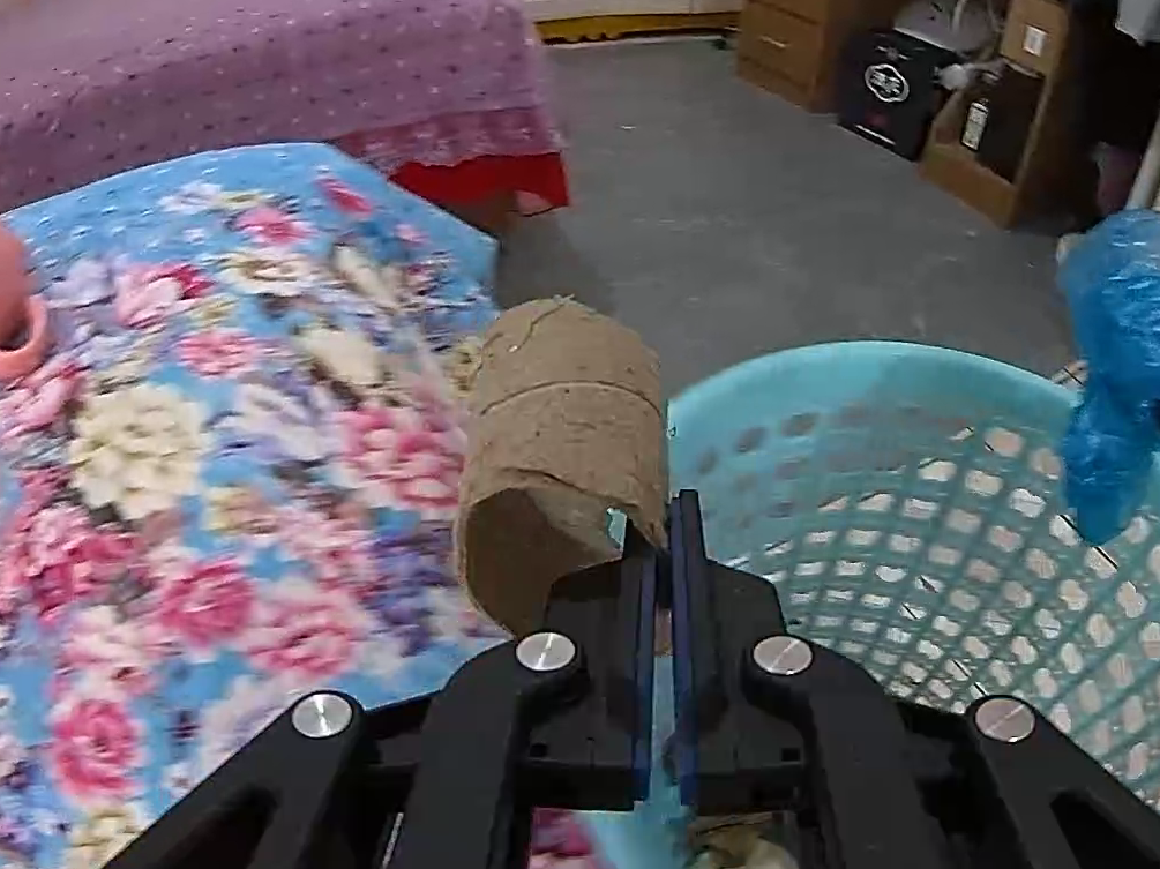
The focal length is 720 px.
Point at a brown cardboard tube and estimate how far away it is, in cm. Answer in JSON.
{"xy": [568, 431], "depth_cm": 11.2}
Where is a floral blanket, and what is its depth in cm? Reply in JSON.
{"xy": [254, 462], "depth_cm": 20.3}
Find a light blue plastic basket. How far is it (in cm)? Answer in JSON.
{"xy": [889, 482], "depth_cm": 30.4}
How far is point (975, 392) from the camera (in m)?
0.28
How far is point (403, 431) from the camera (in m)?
0.24
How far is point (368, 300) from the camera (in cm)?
30.2
